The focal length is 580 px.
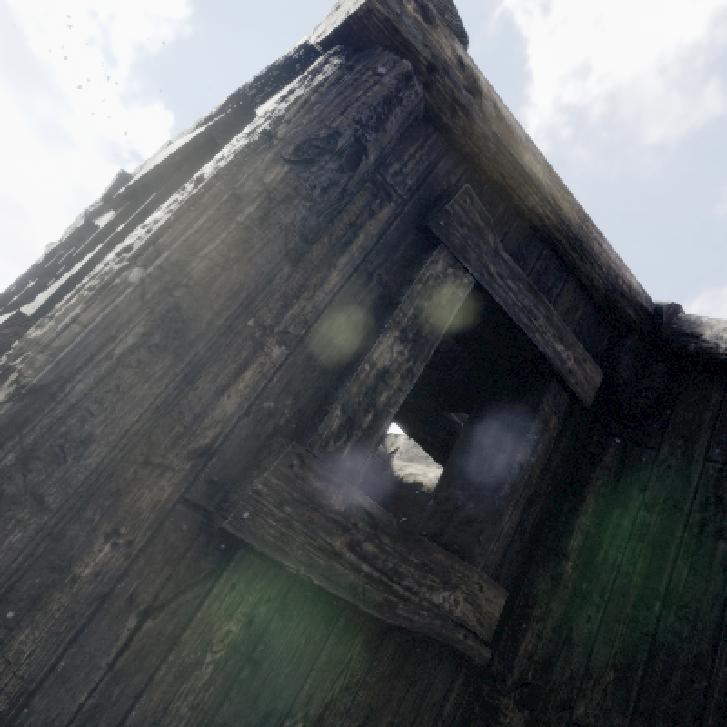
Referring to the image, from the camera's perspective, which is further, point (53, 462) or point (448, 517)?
point (448, 517)

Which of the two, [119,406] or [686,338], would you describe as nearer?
[119,406]

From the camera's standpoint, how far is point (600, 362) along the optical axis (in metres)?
3.11

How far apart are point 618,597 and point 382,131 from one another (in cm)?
218

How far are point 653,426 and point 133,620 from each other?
264 cm

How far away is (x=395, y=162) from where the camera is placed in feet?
7.11

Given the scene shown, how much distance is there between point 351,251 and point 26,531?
1.25 metres

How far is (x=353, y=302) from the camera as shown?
6.67 ft

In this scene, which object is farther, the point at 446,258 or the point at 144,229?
the point at 446,258

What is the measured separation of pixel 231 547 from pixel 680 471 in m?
2.20

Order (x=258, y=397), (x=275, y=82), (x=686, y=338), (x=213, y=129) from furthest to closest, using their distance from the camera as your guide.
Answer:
(x=686, y=338) → (x=275, y=82) → (x=213, y=129) → (x=258, y=397)

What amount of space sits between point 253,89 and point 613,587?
2.98 m

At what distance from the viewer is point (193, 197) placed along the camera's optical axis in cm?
173

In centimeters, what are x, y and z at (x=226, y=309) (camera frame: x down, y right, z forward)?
(-15, -37, 166)

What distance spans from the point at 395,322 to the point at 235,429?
67 cm

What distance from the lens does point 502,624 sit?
2.52 m

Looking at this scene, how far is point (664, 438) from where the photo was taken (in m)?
2.92

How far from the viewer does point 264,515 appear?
5.49ft

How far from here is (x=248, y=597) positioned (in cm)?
173

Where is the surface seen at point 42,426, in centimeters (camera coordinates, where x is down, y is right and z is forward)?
(14, -72, 138)

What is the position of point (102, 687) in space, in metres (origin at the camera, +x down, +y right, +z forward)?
(0.80, -0.64, 1.47)

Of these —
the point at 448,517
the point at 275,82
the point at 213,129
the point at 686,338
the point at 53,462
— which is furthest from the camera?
the point at 686,338

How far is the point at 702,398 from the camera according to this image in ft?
9.66
